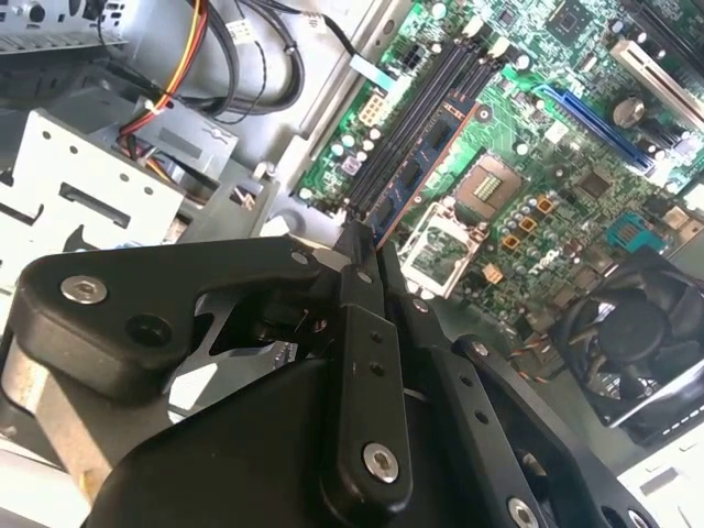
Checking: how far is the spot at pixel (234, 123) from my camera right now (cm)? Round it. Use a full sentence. Seen from the camera, the spot at pixel (234, 123) lies at a depth of 31 cm.
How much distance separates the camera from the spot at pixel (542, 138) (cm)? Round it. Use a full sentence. The spot at pixel (542, 138) lies at roughly 31 cm from the camera.
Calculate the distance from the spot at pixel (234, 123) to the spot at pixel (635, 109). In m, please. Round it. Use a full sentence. The vector from the spot at pixel (234, 123) to the spot at pixel (635, 109) has a length of 0.28 m.
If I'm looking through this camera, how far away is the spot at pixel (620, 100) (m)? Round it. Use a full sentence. In camera coordinates, the spot at pixel (620, 100) has a depth of 0.30 m.
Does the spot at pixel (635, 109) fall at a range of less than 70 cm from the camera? yes
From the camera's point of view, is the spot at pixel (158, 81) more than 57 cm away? no
